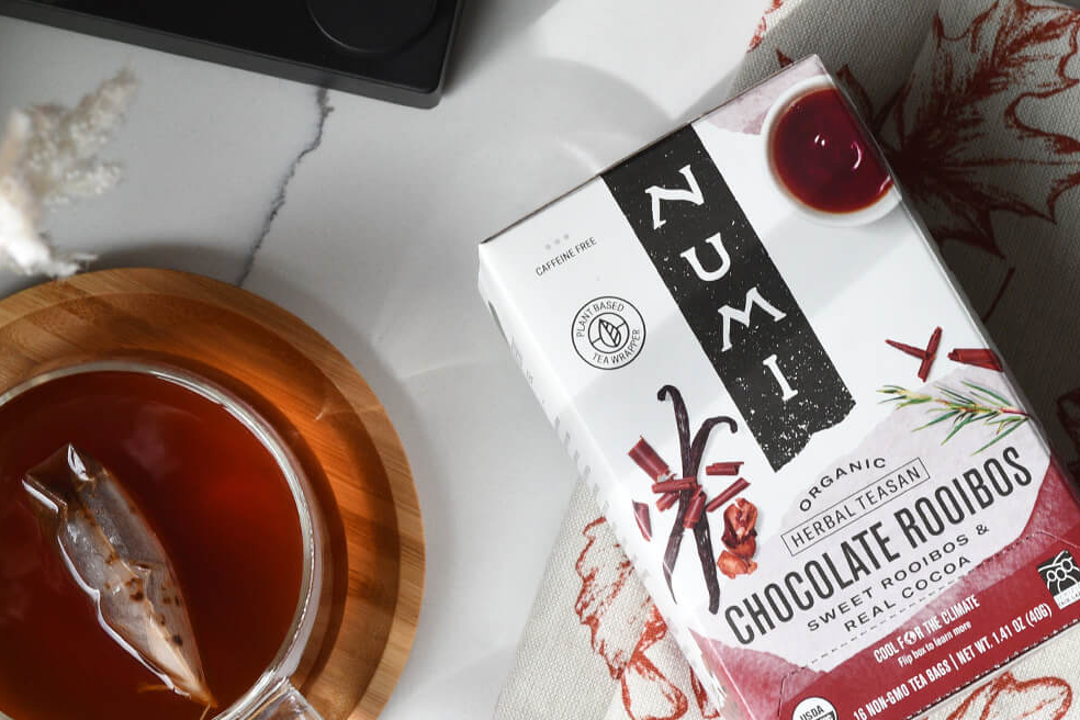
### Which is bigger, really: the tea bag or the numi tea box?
The numi tea box.

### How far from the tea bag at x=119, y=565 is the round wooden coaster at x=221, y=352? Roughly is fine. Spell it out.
Sixty-two millimetres.

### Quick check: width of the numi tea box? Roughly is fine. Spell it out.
Ninety millimetres.

